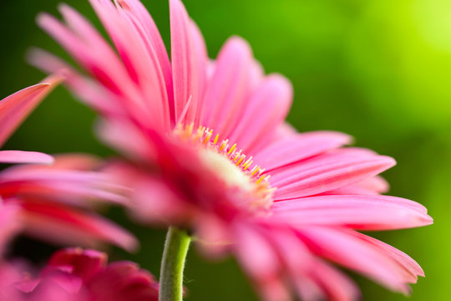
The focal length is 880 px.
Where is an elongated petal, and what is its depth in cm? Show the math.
Location: (352, 211)
Opposite edges: (273, 210), (432, 220)
Span in the image = sqrt((432 - 273)^2 + (220 - 210)^2) = 159 px
Actual span ≈ 2.9 cm
Distance from the camera = focal length * actual span / span in the image = 880 * 2.9 / 159 = 16.1 cm
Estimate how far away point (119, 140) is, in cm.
12.7
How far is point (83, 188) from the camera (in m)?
0.164
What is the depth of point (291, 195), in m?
0.193
